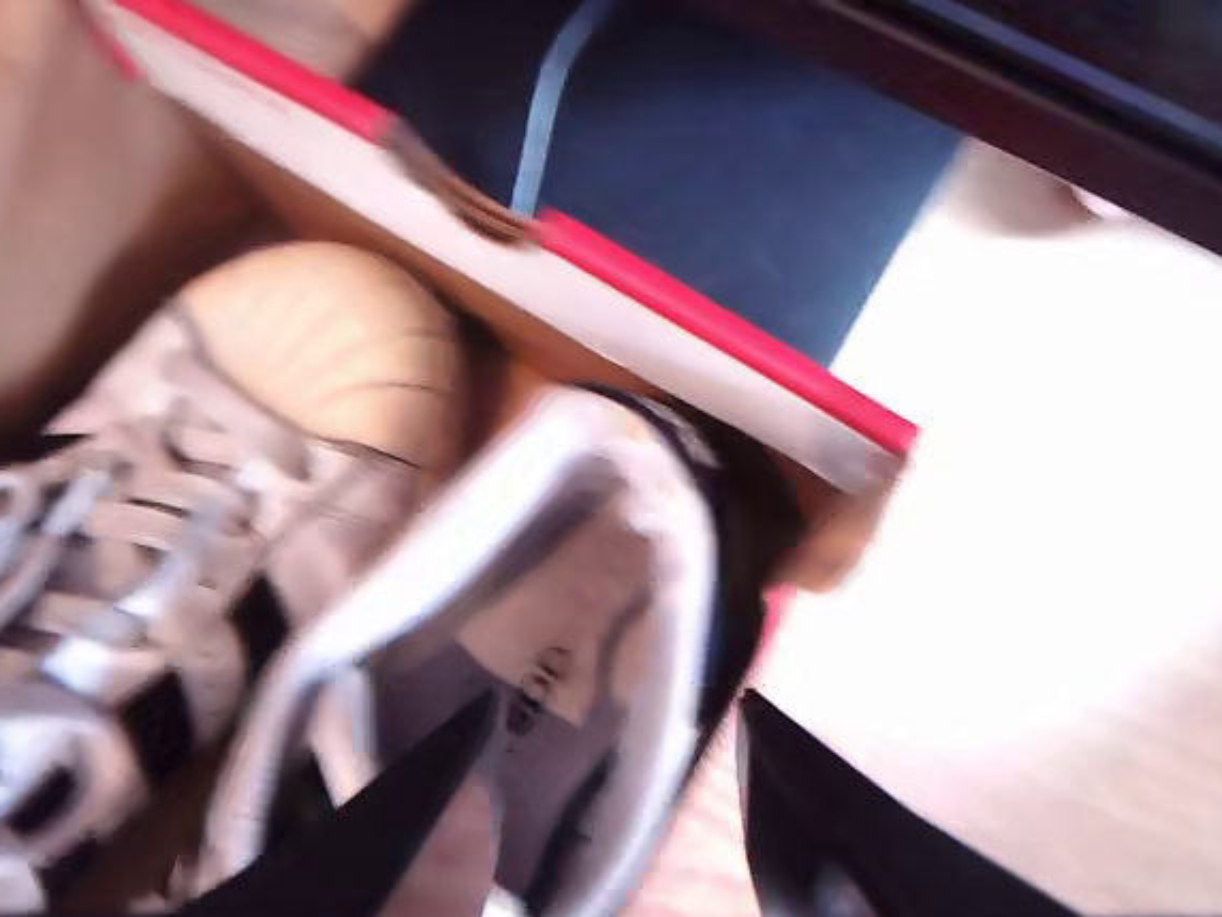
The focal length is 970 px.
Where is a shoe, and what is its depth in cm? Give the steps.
Position in the image: (105, 588)
Edge pixels: (28, 459), (246, 682)
Span in pixels = sqrt((246 - 28)^2 + (682 - 459)^2) = 312 px
Actual span ≈ 7.1 cm
Depth = focal length * actual span / span in pixels = 970 * 7.1 / 312 = 22.1 cm
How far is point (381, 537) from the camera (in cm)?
23.8
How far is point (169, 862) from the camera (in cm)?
21.1
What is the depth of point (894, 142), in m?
0.315
